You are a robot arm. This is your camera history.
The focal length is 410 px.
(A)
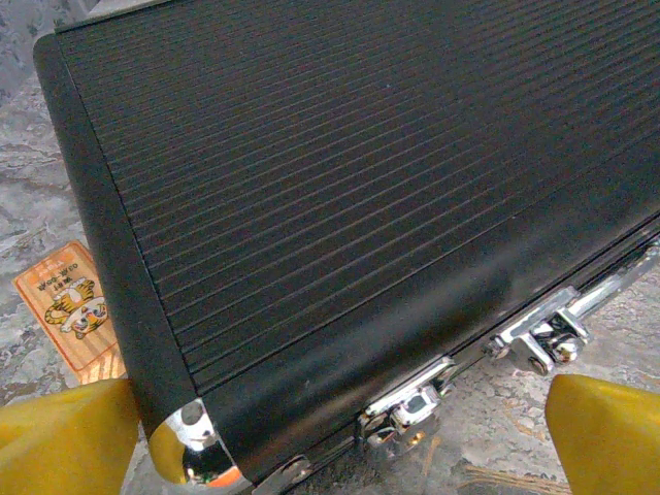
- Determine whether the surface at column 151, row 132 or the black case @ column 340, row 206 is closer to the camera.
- The black case @ column 340, row 206
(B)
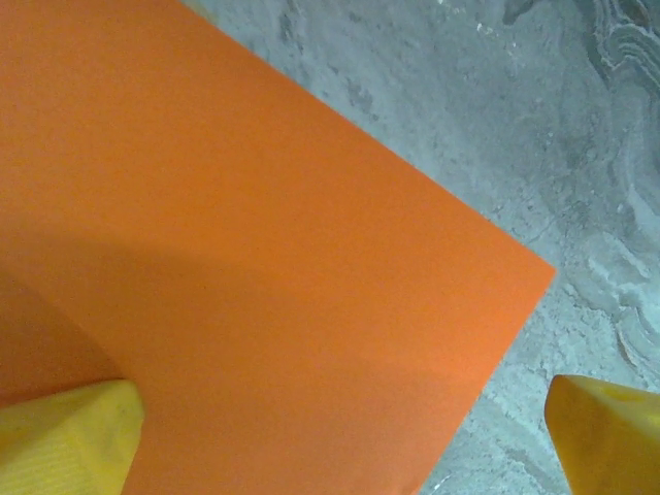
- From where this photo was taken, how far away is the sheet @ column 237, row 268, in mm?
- 91 mm
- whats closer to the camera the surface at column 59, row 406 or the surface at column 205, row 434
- The surface at column 59, row 406
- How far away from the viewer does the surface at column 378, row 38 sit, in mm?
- 89 mm
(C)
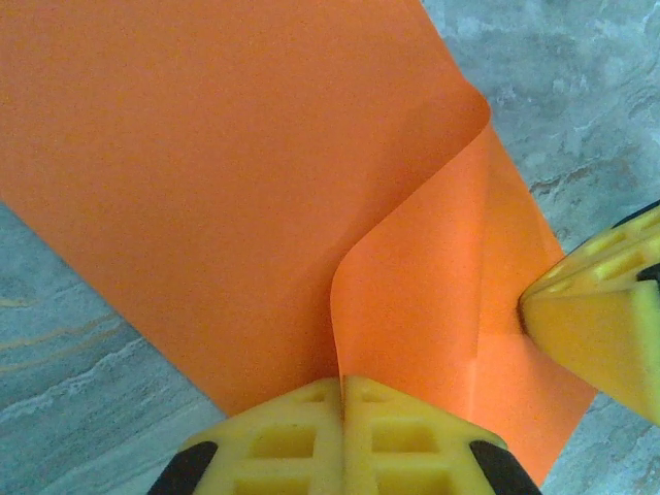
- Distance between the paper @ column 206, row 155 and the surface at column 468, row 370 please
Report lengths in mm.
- 82 mm
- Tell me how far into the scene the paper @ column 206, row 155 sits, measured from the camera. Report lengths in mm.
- 82 mm
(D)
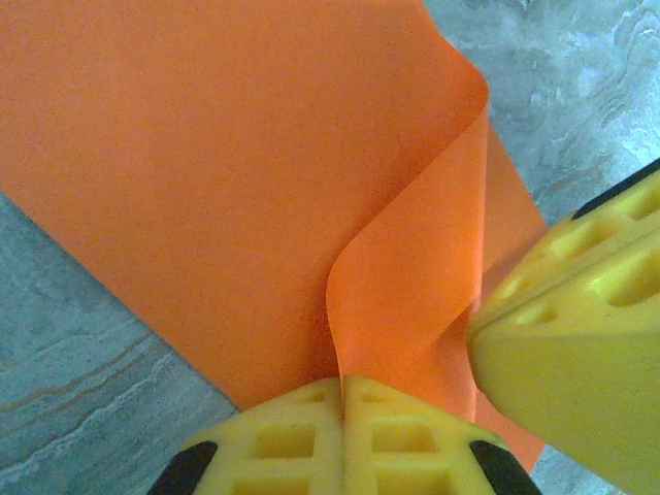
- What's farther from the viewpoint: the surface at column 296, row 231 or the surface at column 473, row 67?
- The surface at column 473, row 67
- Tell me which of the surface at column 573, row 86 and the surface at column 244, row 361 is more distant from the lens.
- The surface at column 573, row 86
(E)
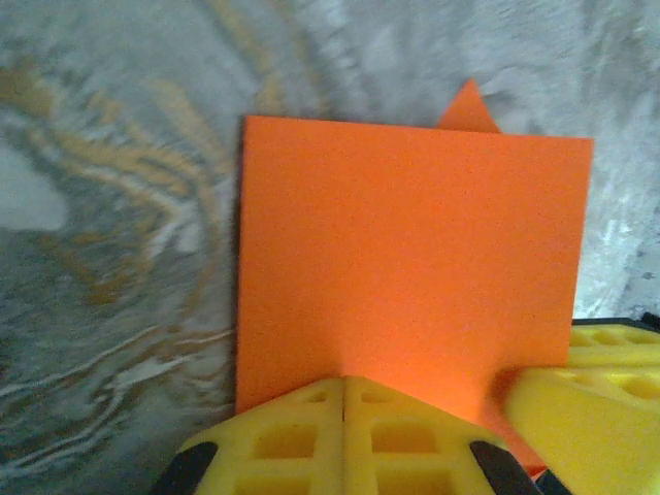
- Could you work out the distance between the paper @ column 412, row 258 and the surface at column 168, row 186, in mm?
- 53 mm
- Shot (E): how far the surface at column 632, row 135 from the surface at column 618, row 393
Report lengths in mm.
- 227 mm
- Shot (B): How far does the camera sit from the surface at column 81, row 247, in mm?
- 81 mm
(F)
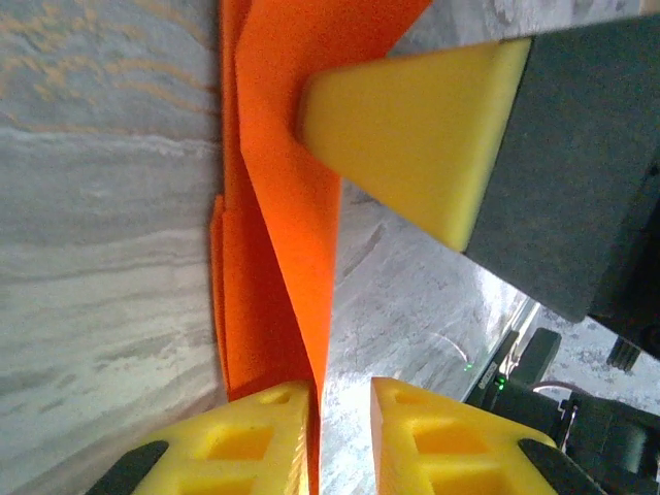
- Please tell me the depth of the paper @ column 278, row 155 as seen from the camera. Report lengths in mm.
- 84 mm
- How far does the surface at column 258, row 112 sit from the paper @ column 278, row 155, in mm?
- 10 mm
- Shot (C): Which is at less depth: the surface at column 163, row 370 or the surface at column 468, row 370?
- The surface at column 163, row 370
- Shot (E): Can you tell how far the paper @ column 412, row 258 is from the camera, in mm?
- 89 mm
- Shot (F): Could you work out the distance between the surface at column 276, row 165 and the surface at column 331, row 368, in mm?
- 78 mm
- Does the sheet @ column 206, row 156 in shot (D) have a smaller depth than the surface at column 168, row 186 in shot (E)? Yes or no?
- No
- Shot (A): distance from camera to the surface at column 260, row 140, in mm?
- 120 mm
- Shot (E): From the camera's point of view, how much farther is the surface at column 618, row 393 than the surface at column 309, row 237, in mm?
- 23 mm
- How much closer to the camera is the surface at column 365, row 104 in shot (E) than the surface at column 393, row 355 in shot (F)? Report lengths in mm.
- 102 mm
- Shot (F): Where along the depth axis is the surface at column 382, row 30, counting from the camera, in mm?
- 93 mm
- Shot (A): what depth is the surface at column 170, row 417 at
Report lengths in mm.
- 76 mm
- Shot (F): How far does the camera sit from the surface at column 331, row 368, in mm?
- 136 mm
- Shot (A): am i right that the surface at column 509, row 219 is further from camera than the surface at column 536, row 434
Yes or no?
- No
